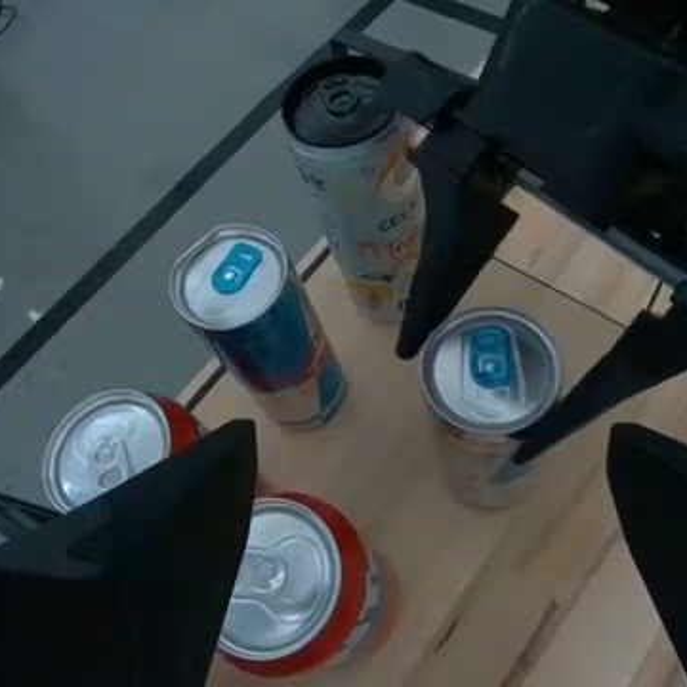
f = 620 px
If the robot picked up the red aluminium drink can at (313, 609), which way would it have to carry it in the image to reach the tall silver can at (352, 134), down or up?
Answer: up
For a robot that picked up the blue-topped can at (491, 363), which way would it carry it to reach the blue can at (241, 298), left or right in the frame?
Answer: left
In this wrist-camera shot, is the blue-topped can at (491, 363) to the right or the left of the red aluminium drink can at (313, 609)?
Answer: right
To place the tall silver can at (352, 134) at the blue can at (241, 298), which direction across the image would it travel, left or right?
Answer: left
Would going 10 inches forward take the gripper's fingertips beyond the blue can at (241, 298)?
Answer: Yes
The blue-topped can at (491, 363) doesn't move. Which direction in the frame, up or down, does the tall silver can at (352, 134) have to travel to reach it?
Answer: down
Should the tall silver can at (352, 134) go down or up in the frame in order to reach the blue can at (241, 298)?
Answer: down
